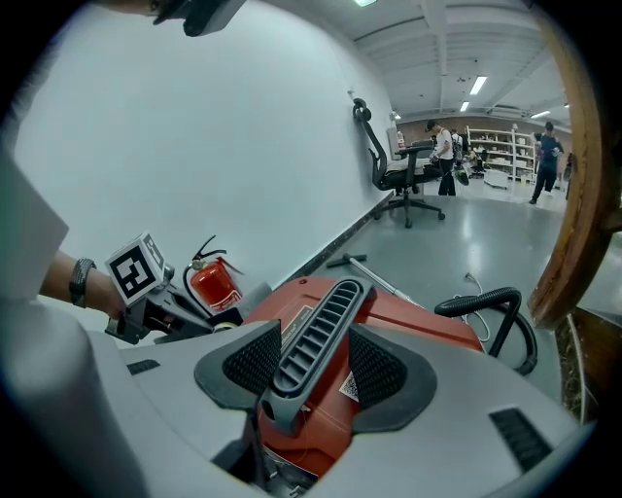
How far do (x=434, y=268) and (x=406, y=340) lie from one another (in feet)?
2.834

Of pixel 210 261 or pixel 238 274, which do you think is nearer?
pixel 210 261

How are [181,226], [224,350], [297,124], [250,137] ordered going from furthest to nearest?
[297,124]
[250,137]
[181,226]
[224,350]

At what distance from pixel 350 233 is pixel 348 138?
810 mm

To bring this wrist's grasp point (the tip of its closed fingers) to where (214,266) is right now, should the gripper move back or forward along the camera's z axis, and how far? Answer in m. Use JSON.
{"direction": "forward", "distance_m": 0.331}

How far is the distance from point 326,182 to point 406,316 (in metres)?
0.950

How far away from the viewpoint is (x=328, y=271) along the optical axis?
0.899m

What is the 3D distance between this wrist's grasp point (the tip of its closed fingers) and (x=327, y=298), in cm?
2.8

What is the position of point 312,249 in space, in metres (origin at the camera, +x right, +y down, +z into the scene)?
(0.000, -0.011, 0.917)

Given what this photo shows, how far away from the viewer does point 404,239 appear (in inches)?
38.74

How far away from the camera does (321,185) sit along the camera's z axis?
886 millimetres

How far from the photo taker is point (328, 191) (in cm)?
94.2

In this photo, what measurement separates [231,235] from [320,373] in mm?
605

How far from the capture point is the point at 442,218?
1.065m

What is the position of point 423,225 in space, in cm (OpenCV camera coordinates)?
(96.2, -22.7, 108.6)

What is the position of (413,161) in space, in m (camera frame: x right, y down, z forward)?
(0.749, -0.662, 0.859)

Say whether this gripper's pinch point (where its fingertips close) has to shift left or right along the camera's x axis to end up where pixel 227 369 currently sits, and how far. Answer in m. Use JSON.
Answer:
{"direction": "left", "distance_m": 0.034}

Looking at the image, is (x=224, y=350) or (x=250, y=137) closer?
(x=224, y=350)

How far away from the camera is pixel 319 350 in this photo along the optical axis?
9.7 cm

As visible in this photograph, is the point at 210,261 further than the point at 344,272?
No

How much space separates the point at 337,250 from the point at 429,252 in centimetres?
62.9

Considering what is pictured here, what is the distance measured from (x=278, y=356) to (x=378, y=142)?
140.1 centimetres

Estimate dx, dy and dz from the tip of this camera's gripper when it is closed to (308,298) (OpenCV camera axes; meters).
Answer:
(0.002, 0.004, 0.066)

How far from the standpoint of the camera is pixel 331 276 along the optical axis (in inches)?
33.55

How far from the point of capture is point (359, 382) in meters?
0.081

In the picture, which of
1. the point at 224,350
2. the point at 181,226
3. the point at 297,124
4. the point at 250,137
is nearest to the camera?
the point at 224,350

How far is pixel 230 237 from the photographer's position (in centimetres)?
56.0
